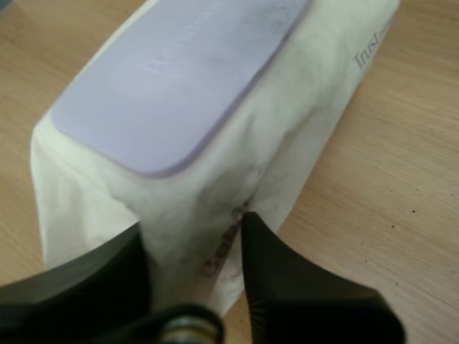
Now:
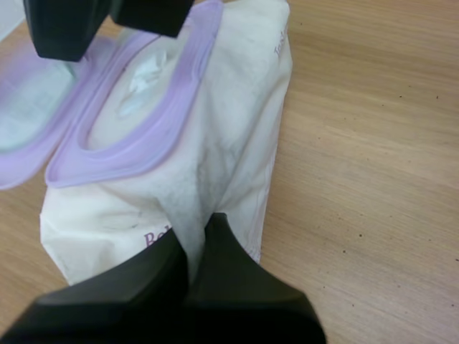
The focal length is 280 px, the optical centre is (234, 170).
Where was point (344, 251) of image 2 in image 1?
[393, 226]
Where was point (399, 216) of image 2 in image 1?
out of view
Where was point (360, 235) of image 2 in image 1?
[413, 211]
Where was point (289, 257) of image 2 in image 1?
[330, 225]
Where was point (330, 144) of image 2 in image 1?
[389, 109]
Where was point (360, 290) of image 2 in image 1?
[407, 269]
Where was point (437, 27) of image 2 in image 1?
out of view
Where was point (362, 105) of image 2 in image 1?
[432, 69]
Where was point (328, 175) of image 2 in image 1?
[383, 143]
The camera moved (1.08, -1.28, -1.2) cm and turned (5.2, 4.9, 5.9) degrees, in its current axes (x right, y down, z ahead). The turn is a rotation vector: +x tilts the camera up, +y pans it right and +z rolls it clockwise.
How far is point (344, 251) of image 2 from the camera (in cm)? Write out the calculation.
Same point in image 1: (393, 226)
Lens distortion: small
With the camera's turn undone = (393, 226) rotated by (-5.2, -4.9, -5.9) degrees = (371, 235)
Parallax in x = 371 - 344 = 27 px
Pixels from centre = 371 - 234 = 137 px
Depth = (focal length * move right - pixels from centre * move ahead) / parallax = (280 * 1.08 - 137 * (-1.2)) / 27 = (302.4 - (-164.4)) / 27 = 466.8 / 27 = 17.3 cm
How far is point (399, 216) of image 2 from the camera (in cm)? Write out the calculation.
Same point in image 1: out of view, so can't triangulate
Depth ~ 17.3 cm
